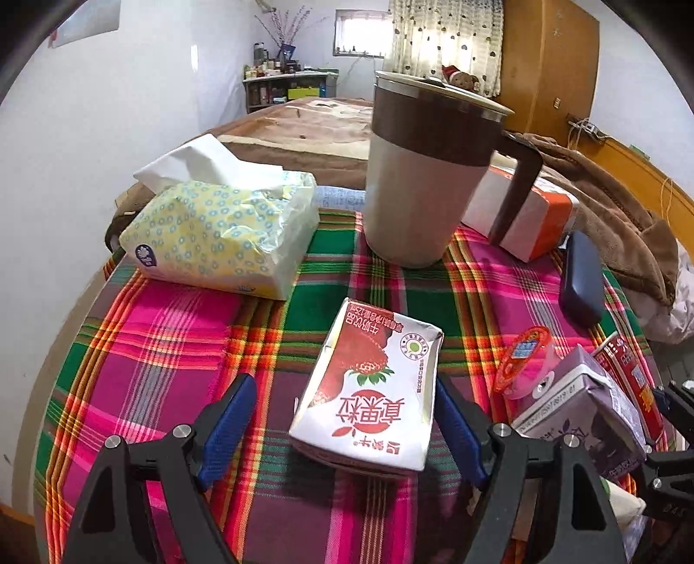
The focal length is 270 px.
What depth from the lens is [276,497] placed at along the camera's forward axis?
0.305 feet

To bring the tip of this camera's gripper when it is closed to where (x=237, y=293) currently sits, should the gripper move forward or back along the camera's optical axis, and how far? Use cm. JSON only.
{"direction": "forward", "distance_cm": 3.7}

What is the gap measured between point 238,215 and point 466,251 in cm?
18.2

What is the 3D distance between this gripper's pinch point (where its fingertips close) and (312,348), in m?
0.025

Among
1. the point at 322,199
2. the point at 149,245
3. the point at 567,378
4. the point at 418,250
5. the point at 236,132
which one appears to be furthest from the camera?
the point at 236,132

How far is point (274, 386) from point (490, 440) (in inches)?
4.04

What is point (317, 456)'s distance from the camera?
0.092m

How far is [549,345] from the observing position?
0.354 feet

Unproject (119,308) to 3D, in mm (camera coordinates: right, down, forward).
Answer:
(-175, 3, 154)

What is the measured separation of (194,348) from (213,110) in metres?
1.931

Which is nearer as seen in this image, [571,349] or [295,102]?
[571,349]

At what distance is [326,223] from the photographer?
0.739 feet

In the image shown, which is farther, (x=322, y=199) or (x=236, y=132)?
(x=236, y=132)

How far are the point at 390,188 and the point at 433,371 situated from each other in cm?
11.2

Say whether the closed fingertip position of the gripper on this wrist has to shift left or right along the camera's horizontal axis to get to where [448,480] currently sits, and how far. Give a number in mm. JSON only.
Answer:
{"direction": "right", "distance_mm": 50}

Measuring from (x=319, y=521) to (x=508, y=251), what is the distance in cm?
24.6

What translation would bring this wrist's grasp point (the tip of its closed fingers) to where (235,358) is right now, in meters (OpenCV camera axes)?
(-0.060, -0.005, 0.007)

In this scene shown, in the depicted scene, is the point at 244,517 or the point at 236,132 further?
the point at 236,132

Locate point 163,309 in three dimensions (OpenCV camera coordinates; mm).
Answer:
(-126, 3, 155)

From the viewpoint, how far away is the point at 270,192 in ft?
0.497

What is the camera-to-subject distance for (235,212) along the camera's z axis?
0.448ft

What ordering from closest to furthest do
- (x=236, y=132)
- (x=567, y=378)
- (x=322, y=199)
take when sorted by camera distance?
(x=567, y=378) < (x=322, y=199) < (x=236, y=132)

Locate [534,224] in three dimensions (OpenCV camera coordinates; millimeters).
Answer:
(158, -66, 173)

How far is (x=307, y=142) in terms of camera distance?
56.2 cm

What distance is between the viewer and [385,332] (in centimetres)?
11.4

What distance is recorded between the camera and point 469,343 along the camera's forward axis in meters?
0.153
